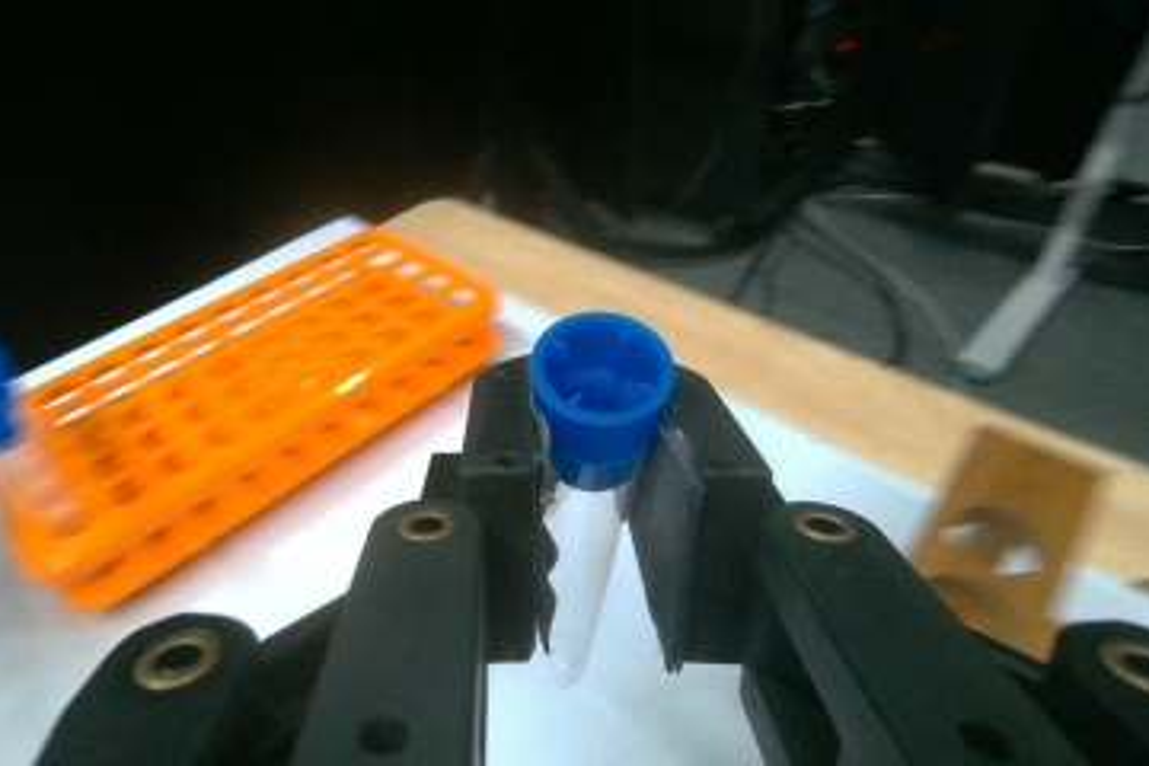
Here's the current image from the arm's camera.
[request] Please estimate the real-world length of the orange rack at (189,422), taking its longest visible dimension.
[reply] 238 mm
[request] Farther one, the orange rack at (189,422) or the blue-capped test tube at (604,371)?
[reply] The orange rack
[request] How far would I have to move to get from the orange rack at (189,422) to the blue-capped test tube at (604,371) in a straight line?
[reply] 285 mm
